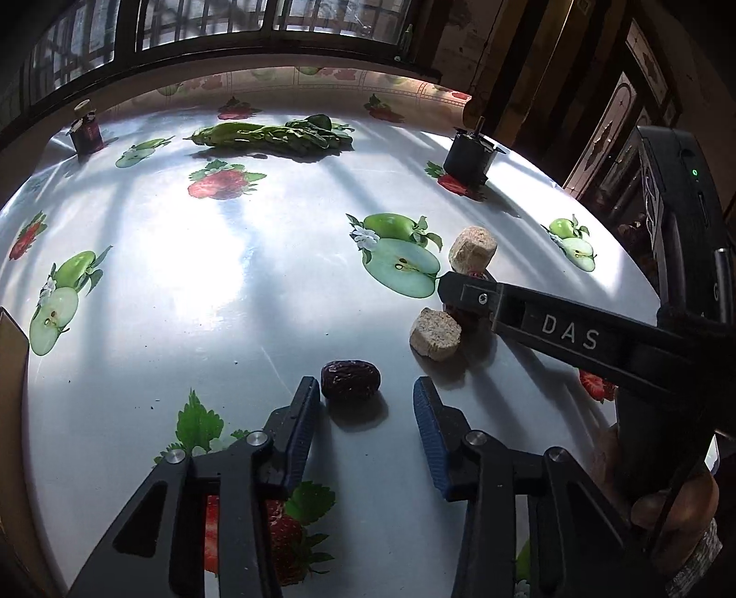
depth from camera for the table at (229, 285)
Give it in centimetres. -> 15.2 cm
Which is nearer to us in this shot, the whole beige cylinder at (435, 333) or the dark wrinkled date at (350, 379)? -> the dark wrinkled date
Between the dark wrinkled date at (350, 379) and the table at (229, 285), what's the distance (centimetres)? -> 9.2 cm
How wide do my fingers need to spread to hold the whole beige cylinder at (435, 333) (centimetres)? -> 2.7 cm
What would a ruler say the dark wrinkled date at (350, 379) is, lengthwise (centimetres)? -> 2.7 cm
